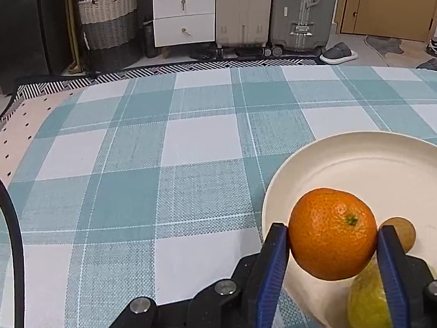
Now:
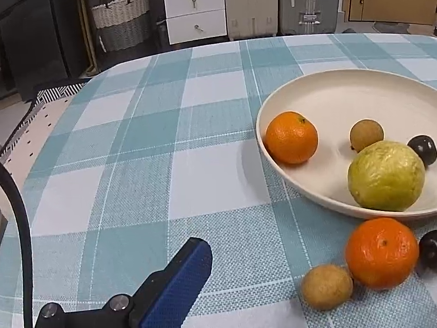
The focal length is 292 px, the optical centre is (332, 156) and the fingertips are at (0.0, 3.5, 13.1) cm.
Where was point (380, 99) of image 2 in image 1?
[405, 172]
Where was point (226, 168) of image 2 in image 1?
[223, 273]
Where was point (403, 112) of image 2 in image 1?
[430, 189]
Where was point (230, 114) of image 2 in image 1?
[222, 185]
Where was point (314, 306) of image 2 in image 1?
out of view
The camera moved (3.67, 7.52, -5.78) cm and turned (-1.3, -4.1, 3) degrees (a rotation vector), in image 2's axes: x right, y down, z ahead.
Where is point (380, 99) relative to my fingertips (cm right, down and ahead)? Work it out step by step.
Match in image 1: (405, 172)
Lens distortion: small
With the camera's turn undone = (405, 172) rotated by (1.3, 4.1, -3) degrees = (428, 161)
Shift in y = 161 - 99 = 62 px
Pixels from centre = 161 - 156 = 5 px
Depth = (focal length × move down - pixels from centre × move ahead) / shift = (292 × 7.52 - 5 × (-5.78)) / 62 = (2195.84 - (-28.9)) / 62 = 2224.74 / 62 = 35.9 cm
Right of the camera ≈ 6.1 cm
Down from the camera ≈ -7.2 cm
Offset = (right, down, depth) - fingertips = (6.1, -7.2, 35.9) - (0.0, 3.5, 13.1) = (6.1, -10.7, 22.8) cm
Between the fingers? no
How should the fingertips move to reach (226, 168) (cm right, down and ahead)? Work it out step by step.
Match in image 1: (223, 273)
Lens distortion: too large to triangulate
Depth ≈ 25.9 cm
Right of the camera ≈ -9.9 cm
Down from the camera ≈ 1.1 cm
Offset = (right, down, depth) - fingertips = (-9.9, 1.1, 25.9) - (0.0, 3.5, 13.1) = (-9.9, -2.4, 12.8) cm
Between the fingers? no
